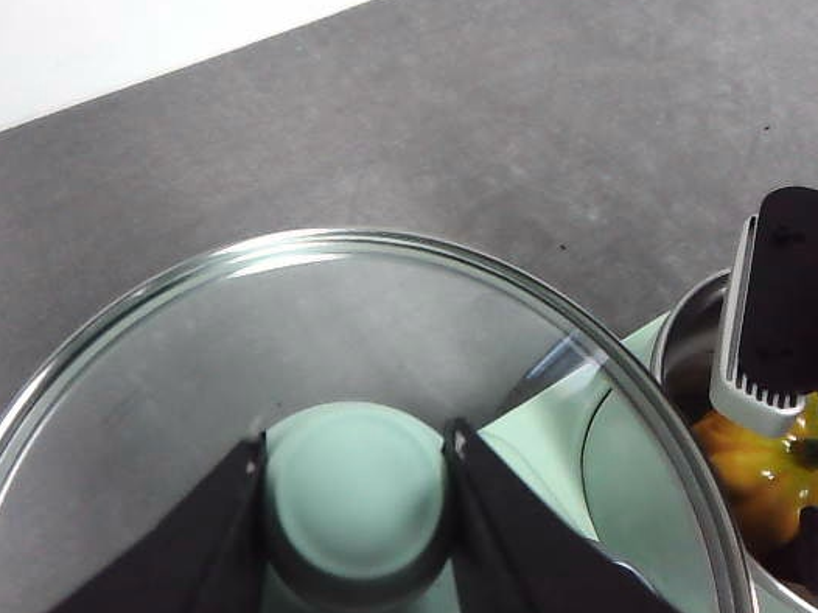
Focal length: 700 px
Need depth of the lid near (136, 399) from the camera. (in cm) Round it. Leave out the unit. 17
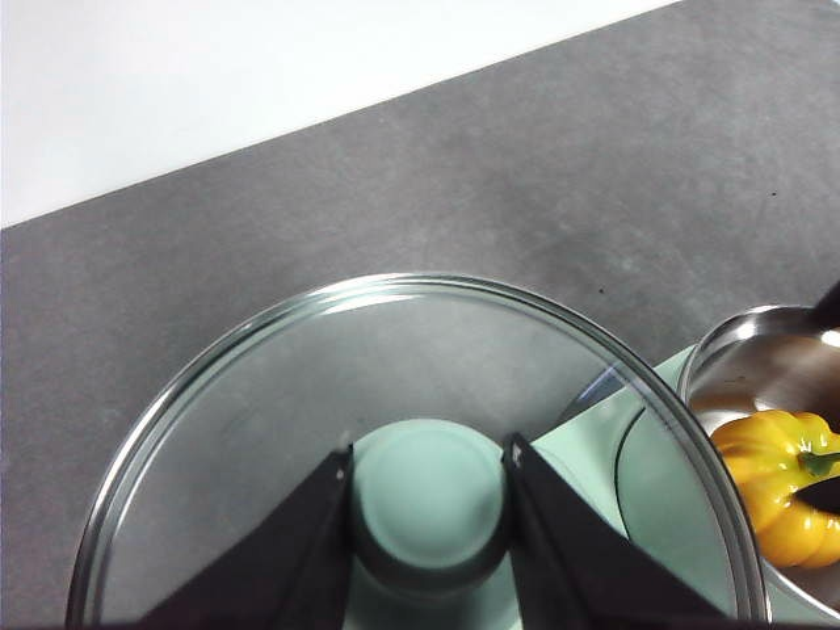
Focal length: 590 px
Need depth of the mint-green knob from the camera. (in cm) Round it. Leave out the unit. 10
